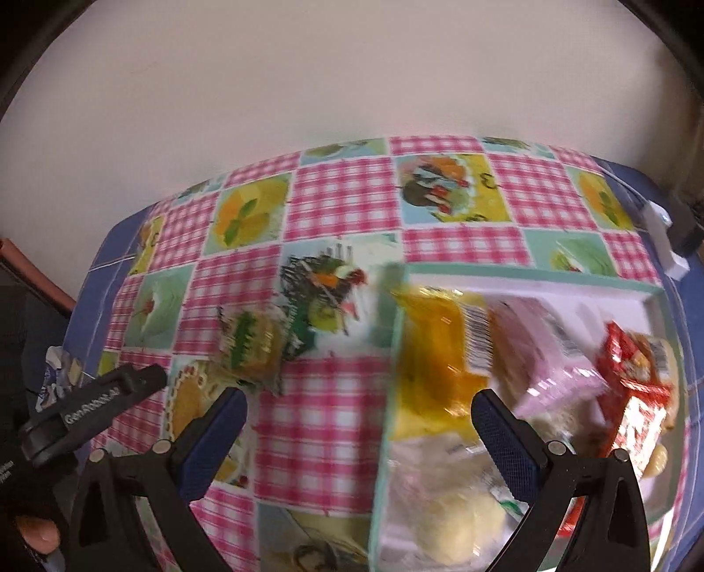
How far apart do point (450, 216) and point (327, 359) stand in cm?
18.4

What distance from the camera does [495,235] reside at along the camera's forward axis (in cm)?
23.6

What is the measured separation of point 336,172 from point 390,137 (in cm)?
10.3

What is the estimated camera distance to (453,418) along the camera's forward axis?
0.14 metres

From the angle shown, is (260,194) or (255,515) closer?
(255,515)

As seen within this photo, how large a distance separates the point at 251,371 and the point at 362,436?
0.09 m

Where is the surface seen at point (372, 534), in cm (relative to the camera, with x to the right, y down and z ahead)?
(0.9, 14.2, 12.7)

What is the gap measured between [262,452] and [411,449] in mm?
120

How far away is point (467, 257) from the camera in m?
0.23

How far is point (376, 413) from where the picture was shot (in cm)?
18.9

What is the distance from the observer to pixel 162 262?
1.053ft

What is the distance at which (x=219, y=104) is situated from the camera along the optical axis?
268mm

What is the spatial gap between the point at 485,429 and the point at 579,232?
275mm

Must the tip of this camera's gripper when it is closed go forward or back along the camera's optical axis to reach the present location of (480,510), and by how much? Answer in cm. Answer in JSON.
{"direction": "back", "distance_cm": 1.8}

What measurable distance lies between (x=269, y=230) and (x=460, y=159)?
24.9 cm

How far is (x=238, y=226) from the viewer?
305 mm

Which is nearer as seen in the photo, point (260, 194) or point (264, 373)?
point (264, 373)

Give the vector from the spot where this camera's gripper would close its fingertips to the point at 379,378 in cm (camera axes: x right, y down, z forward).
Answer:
(1.6, 1.5, 7.1)

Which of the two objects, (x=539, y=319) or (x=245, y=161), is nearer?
(x=539, y=319)

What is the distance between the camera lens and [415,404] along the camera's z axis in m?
0.15

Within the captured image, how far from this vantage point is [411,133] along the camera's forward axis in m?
0.32

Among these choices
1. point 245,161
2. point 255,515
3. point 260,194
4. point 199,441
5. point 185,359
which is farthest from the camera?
point 245,161

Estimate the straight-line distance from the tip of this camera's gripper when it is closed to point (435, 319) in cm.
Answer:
6.5

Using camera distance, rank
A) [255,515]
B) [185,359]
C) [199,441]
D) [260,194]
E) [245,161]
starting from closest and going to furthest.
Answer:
[199,441] → [255,515] → [185,359] → [260,194] → [245,161]

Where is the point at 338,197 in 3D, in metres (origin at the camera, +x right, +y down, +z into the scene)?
(-0.021, -0.127, 0.289)

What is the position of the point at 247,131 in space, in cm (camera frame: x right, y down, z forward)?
(-16.1, -26.4, 31.3)

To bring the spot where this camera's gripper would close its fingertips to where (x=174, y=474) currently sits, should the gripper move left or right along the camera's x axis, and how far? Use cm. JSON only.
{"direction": "left", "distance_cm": 5.4}
